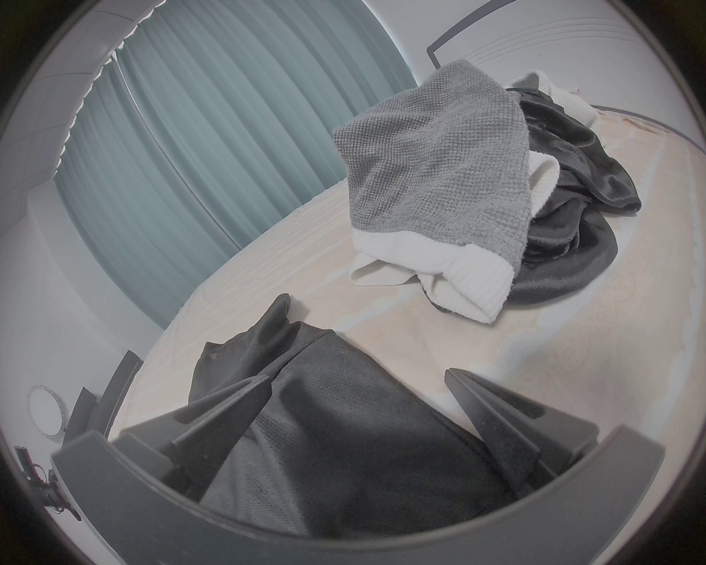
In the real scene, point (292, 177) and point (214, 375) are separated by 1279 mm, point to point.
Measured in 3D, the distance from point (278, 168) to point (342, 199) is 893 mm.
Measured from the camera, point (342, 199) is 496 mm away.
